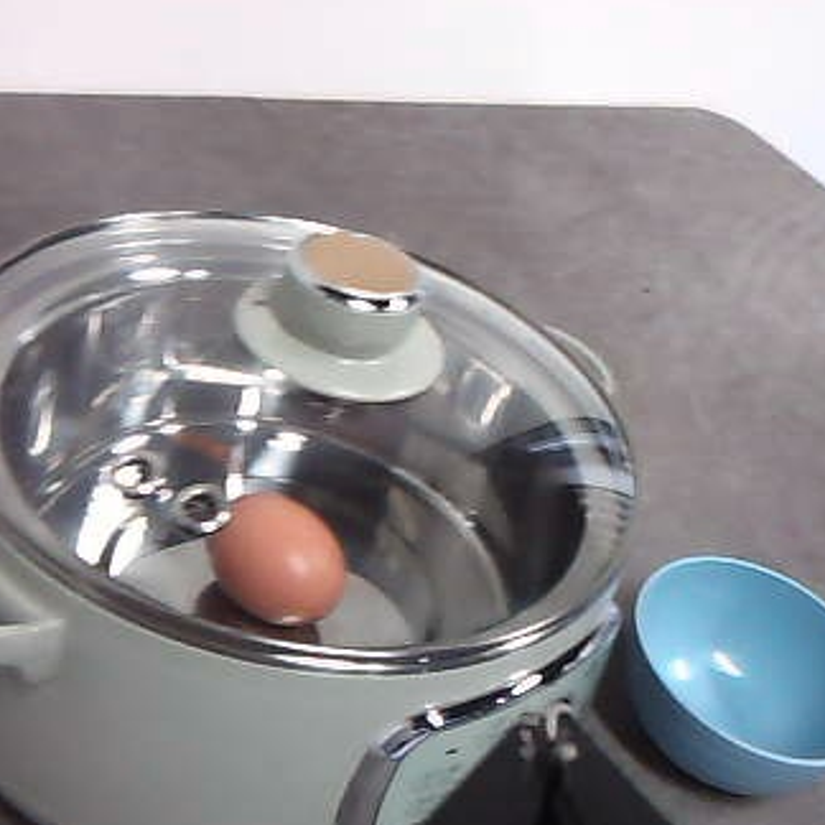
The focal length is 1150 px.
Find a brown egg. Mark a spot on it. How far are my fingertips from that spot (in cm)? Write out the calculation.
Where the fingertips would meet: pixel (544, 751), depth ≈ 13.3 cm
Brown egg: pixel (278, 556), depth ≈ 42.0 cm
Forward = object depth - fingertip depth = 42.0 - 13.3 = 28.7 cm
Right of the fingertips ≈ -9.7 cm
Down from the fingertips ≈ -1.3 cm
Distance = sqrt(forward^2 + right^2 + down^2) = sqrt(28.7^2 + (-9.7)^2 + (-1.3)^2) = 30.3 cm
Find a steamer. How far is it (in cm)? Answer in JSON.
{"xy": [225, 744], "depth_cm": 33.3}
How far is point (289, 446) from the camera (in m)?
0.498
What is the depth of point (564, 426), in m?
0.470
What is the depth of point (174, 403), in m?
0.464
